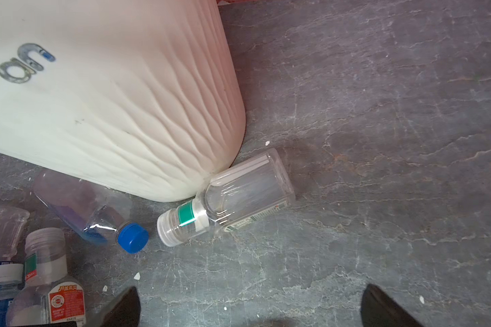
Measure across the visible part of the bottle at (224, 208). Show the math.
Actual size ≈ 6.1 cm
Endpoints: (211, 179), (235, 230)
Apparent size = √((235 - 211)² + (230 - 179)²) = 56 px
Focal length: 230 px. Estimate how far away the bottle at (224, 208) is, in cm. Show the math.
Depth = focal length · actual size / apparent size = 230 · 6.1 / 56 = 25.1 cm
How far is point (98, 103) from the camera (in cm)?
13.8
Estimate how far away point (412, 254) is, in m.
0.239
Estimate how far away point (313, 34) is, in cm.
36.8
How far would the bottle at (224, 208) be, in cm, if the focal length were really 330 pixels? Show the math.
Depth = focal length · actual size / apparent size = 330 · 6.1 / 56 = 35.9 cm
